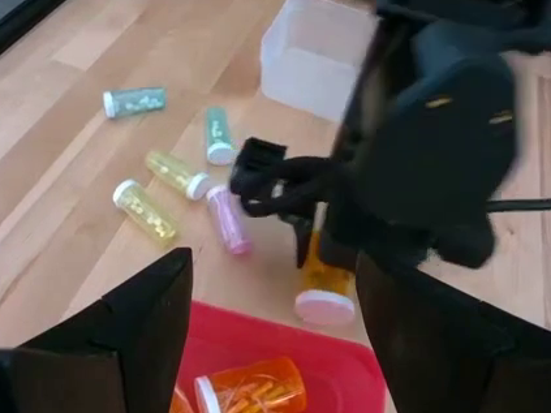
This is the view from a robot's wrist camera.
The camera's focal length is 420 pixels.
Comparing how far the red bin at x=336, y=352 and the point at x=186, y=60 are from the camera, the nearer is the red bin at x=336, y=352.
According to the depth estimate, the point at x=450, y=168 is 180 mm from the camera.
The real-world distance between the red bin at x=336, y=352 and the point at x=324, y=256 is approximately 79 mm.
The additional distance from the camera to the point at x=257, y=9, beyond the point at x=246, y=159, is 275 mm.
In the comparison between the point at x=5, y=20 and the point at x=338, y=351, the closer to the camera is the point at x=338, y=351.
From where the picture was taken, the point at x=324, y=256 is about 261 mm away.
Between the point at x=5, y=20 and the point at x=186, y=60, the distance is 213 mm.
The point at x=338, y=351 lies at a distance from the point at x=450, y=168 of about 164 mm.
